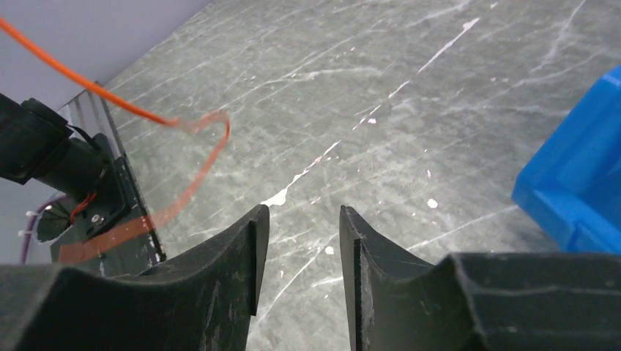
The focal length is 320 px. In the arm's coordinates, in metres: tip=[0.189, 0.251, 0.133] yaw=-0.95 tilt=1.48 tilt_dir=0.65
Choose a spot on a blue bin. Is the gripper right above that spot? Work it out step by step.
Blue bin: at (567, 183)
Where the gripper would land: (365, 285)
Offset right in the image ≈ 0.139 m
Offset up in the image ≈ 0.035 m
Image right, in the arm's axes = (cos(yaw), sin(yaw)) = (cos(-0.95), sin(-0.95)) = (0.582, -0.813)
Image up, in the arm's axes = (-sin(yaw), cos(yaw)) = (0.813, 0.582)
Move = offset right × image right + offset up × image up = 0.139 × (0.582, -0.813) + 0.035 × (0.813, 0.582) = (0.109, -0.093) m
Target = tip + move = (0.189, 0.251) + (0.109, -0.093) = (0.298, 0.158) m
Length of the move = √(0.109² + (-0.093)²) = 0.143 m
Lined up (within 0.02 m)? 0.143 ≥ 0.02, so no
